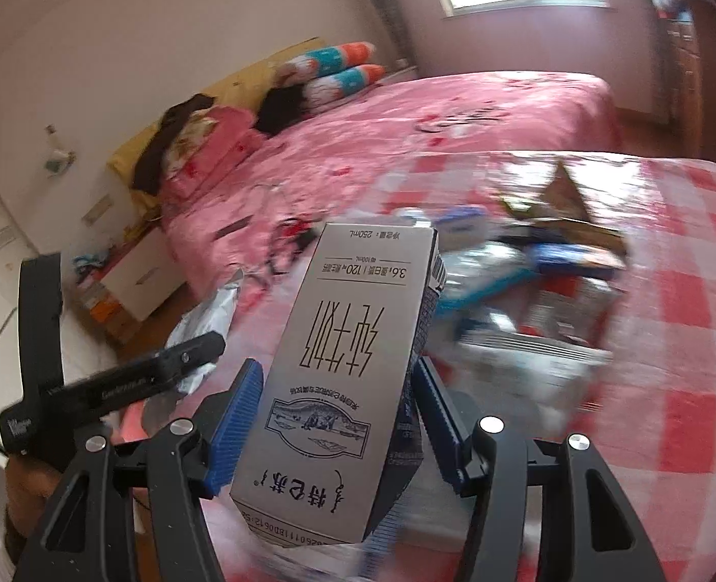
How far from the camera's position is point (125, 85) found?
1.315 m

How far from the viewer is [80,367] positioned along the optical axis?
1147mm

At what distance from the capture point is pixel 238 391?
0.303 feet

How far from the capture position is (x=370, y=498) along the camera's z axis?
8.2 cm

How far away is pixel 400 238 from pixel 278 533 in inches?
4.97

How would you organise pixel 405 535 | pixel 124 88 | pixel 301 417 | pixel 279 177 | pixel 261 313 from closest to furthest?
1. pixel 301 417
2. pixel 405 535
3. pixel 261 313
4. pixel 279 177
5. pixel 124 88

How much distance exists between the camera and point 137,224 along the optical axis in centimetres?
156.8

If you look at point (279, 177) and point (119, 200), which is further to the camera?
point (119, 200)

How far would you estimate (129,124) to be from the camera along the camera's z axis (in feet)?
4.777

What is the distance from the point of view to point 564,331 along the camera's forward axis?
0.175m

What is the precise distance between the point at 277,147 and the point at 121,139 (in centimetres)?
117.9

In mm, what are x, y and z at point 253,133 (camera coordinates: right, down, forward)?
(-609, -933, 1618)

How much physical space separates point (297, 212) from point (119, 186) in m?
1.729

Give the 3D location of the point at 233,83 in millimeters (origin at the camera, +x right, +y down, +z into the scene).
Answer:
(-874, -1497, 1765)

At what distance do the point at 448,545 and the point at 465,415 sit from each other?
4.41 inches

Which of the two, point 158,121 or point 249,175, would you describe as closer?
point 249,175

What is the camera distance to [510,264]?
0.221 m

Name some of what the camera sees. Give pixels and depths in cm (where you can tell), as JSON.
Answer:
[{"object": "grey milk carton", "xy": [353, 336], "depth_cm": 11.1}, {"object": "red-and-white checked table", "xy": [669, 305]}]
